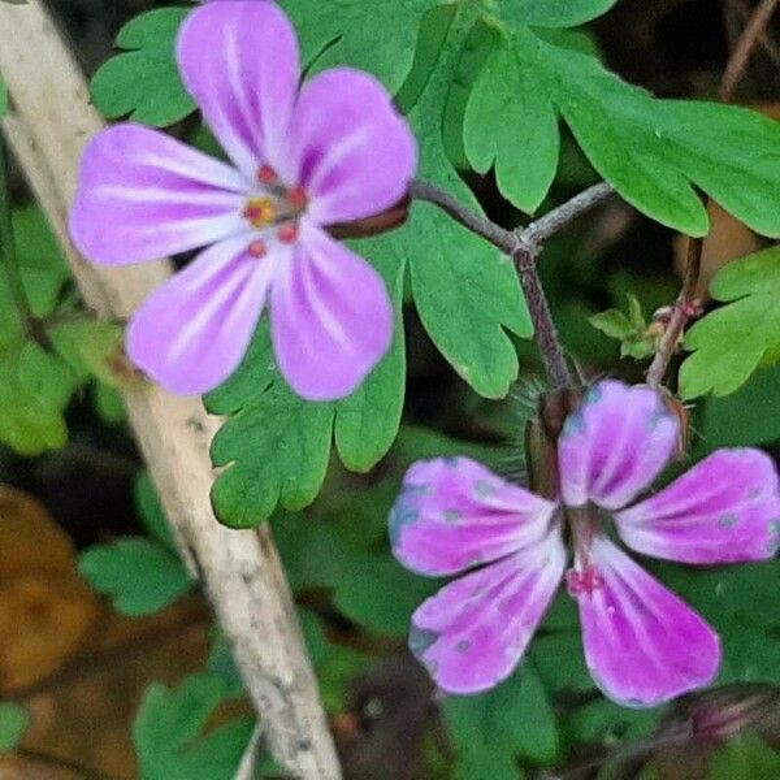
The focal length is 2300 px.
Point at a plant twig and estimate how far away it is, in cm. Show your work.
Position in the image: (524, 258)
Edges: (425, 182), (571, 382)
Size in the image = √((571 - 425)² + (382 - 182)²) = 248 px
Actual size ≈ 1.2 cm
Distance = focal length × actual size / size in the image = 2300 × 1.2 / 248 = 11.1 cm
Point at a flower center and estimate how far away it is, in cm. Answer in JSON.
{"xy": [274, 209], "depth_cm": 10.3}
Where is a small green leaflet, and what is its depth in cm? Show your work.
Position in the image: (297, 429)
Edges: (213, 486), (403, 356)
Size in the image = √((403 - 213)² + (486 - 356)²) = 230 px
Actual size ≈ 1.1 cm
Distance = focal length × actual size / size in the image = 2300 × 1.1 / 230 = 11.0 cm
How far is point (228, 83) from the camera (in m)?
0.099
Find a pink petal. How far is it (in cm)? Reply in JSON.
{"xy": [328, 317], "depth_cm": 9.6}
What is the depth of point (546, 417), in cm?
10.6
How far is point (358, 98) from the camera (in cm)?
9.4
